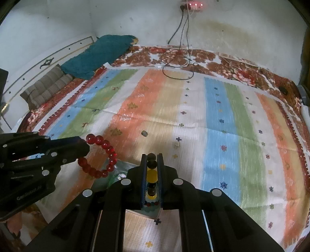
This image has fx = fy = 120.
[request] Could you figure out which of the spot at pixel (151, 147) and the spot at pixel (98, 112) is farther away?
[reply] spot at pixel (98, 112)
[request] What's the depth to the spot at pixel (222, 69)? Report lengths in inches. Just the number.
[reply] 26.7
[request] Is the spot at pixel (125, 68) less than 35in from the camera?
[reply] yes
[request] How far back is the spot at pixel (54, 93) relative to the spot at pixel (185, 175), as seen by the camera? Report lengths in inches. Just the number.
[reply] 11.7
